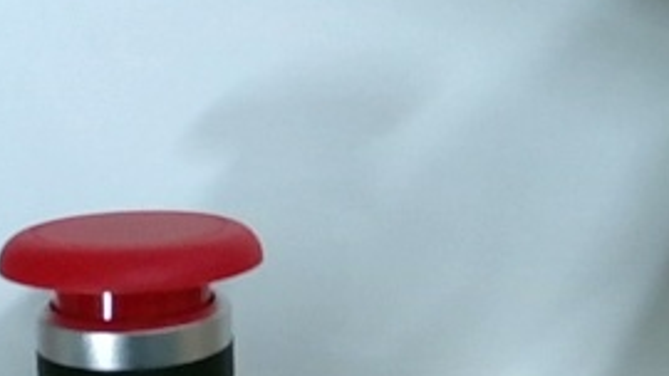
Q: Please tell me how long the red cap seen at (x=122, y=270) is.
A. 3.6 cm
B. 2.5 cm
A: A. 3.6 cm
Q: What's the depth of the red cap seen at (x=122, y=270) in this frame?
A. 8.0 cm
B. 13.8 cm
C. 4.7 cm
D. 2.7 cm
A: B. 13.8 cm
